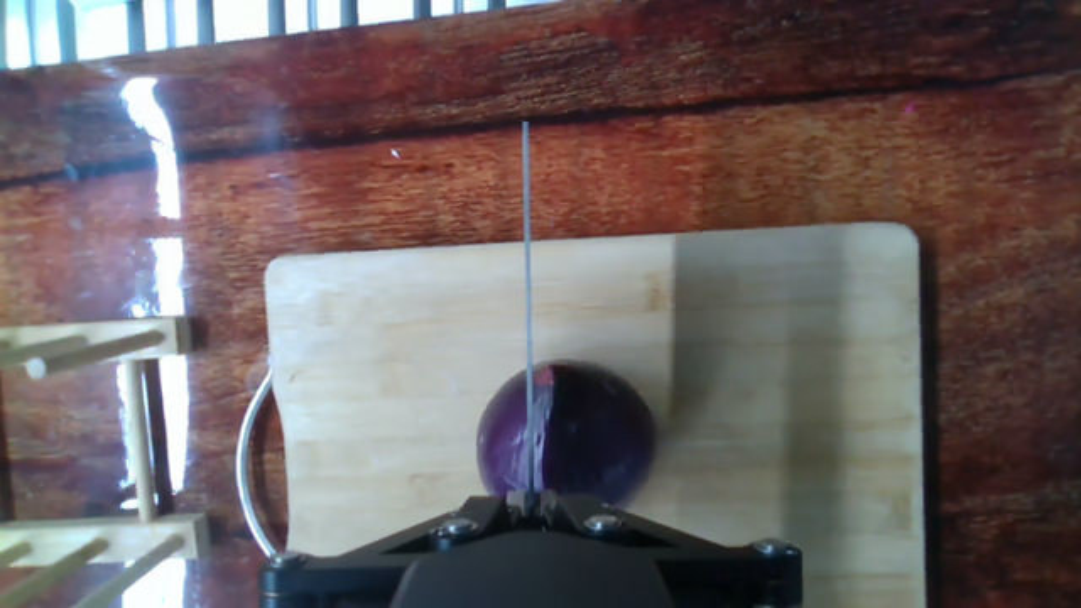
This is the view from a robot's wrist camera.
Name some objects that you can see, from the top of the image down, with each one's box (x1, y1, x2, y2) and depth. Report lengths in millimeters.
1. wooden cutting board: [267, 225, 926, 608], 388 mm
2. wooden rack: [0, 318, 209, 608], 419 mm

